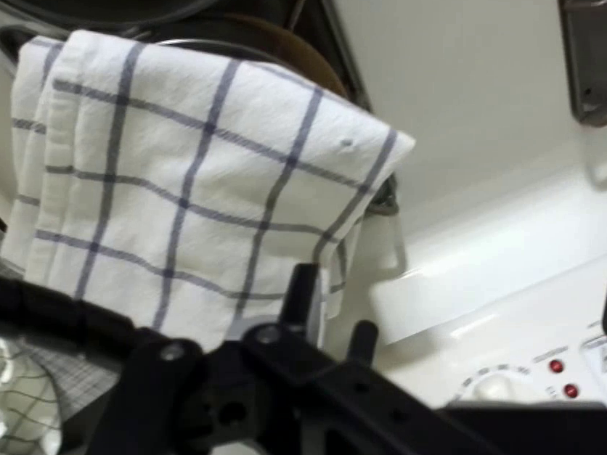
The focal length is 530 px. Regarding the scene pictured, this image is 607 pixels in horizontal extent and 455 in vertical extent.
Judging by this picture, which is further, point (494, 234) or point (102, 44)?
point (494, 234)

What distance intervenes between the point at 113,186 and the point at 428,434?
0.273 meters

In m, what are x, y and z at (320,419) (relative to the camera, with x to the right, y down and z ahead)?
(0.003, 0.033, 0.092)

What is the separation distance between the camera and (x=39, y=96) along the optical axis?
28.3 cm

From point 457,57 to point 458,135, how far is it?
70 mm

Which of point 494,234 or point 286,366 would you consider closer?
point 286,366

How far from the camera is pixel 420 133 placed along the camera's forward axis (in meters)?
0.458

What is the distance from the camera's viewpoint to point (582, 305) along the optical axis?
1.500ft

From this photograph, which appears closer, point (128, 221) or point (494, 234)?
point (128, 221)

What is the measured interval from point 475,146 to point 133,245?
30.4cm

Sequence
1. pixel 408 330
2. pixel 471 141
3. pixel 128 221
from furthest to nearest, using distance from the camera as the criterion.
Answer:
pixel 408 330
pixel 471 141
pixel 128 221

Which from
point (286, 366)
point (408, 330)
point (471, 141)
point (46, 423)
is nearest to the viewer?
point (286, 366)

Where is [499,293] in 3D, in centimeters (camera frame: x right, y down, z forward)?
(19.4, 6.6, 51.0)

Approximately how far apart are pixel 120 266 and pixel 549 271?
0.391m

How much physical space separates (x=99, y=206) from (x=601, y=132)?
0.429 meters

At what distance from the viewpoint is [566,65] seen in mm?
436

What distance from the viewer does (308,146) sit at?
11.13 inches

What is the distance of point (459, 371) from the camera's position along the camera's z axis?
0.472m

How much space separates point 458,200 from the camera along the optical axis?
497 mm

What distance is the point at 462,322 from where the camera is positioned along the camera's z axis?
19.99 inches

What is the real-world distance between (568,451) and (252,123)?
23.2 cm

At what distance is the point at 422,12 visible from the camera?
0.399m

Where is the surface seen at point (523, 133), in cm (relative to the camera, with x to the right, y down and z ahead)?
(20.0, -8.5, 46.6)
